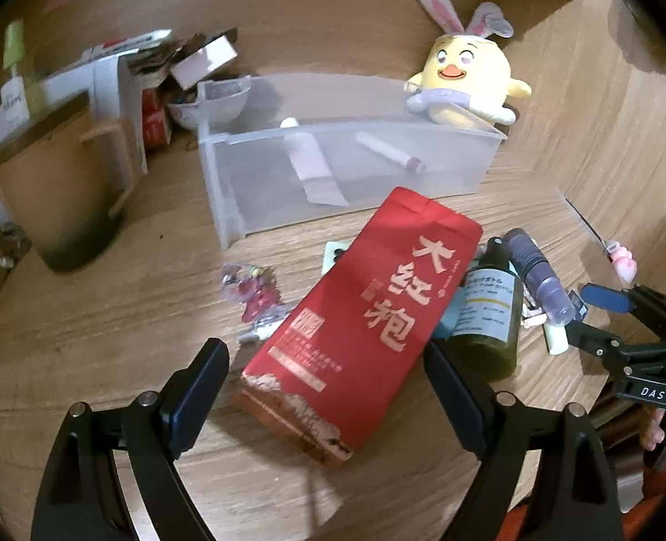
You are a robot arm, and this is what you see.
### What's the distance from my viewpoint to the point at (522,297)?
12 cm from the camera.

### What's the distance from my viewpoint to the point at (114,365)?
11 cm from the camera.

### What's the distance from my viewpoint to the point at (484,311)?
11 cm from the camera.

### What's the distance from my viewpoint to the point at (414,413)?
12 cm from the camera.

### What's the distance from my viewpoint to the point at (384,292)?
12 cm from the camera.

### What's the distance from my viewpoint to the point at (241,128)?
26 cm from the camera.

